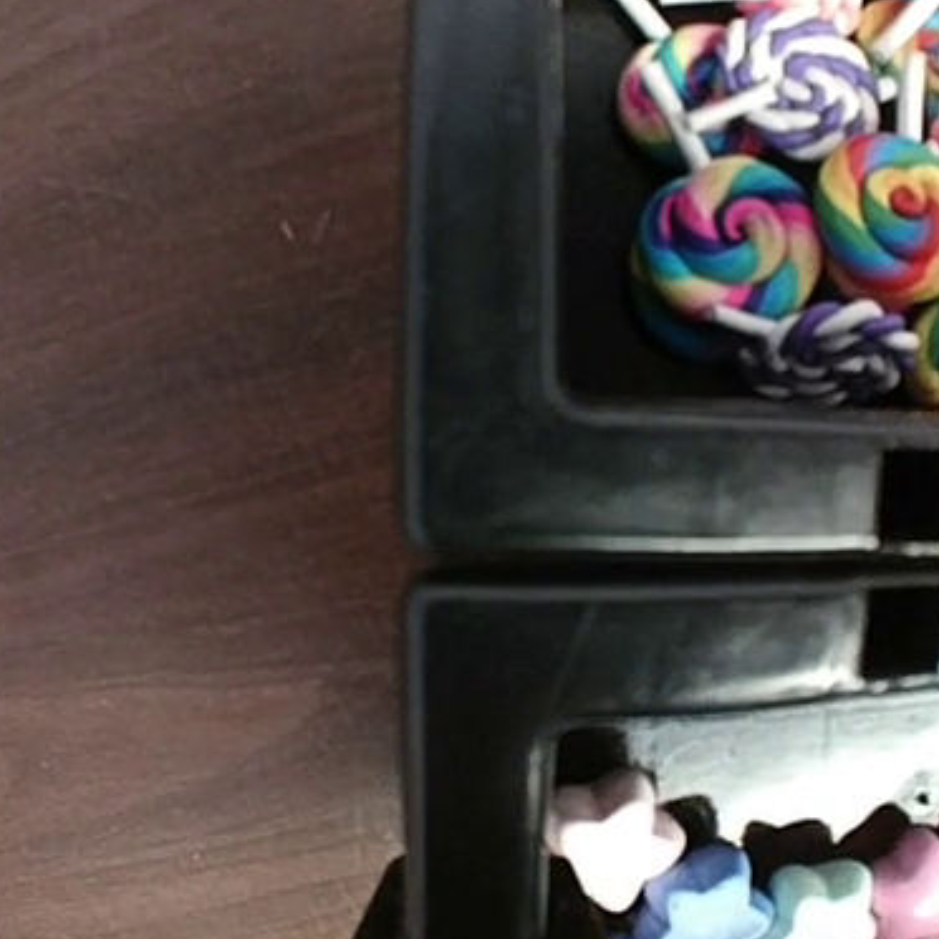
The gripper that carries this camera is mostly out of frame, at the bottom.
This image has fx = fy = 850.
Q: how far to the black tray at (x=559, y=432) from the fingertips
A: 0.064 metres
